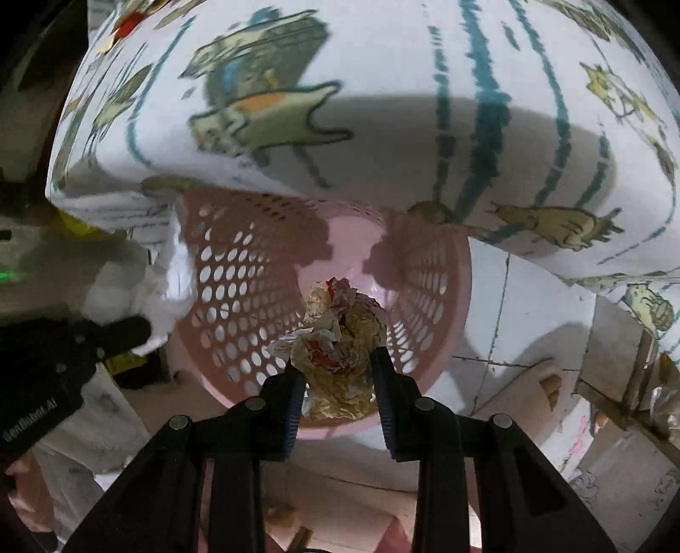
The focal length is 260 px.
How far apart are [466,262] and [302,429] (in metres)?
0.162

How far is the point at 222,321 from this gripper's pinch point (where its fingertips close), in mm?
173

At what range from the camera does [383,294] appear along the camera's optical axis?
34.1cm

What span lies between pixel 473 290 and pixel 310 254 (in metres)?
0.240

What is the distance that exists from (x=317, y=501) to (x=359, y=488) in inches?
4.46

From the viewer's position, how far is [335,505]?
0.415 metres

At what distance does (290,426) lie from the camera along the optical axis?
0.075 meters

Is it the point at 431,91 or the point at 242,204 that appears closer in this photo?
the point at 431,91

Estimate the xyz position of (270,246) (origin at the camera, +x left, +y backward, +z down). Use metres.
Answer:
(0.090, -0.328, -0.051)

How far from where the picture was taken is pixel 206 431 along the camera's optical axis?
0.218 ft

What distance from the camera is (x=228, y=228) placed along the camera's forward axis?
24.7cm

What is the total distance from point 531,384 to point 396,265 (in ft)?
0.922

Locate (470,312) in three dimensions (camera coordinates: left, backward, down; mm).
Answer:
(-190, -346, 38)

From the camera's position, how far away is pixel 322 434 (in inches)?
6.72

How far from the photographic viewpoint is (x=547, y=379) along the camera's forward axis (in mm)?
288

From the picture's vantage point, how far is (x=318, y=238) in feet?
1.169

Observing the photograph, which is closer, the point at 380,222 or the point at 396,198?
the point at 396,198

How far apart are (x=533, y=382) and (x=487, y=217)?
37.6 cm

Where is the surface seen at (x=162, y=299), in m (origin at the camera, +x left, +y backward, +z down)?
(0.102, -0.126, 0.008)

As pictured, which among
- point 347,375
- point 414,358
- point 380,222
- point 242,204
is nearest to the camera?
point 347,375

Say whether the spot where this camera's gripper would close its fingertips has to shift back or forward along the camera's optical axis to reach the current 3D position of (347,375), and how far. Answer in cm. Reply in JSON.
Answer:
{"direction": "back", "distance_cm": 1.9}

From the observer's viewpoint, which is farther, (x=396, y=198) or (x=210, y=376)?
(x=210, y=376)

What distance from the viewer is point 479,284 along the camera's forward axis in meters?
0.341

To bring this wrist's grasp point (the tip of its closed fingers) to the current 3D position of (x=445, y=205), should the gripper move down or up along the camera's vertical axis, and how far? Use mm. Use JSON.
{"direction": "up", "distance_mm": 60}

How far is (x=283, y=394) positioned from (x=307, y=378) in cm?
2.4

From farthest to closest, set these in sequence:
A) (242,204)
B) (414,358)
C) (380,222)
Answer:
(380,222) > (242,204) > (414,358)

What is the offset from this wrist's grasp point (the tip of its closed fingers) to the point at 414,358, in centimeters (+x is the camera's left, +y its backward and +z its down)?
(-5.4, -5.4, 1.7)
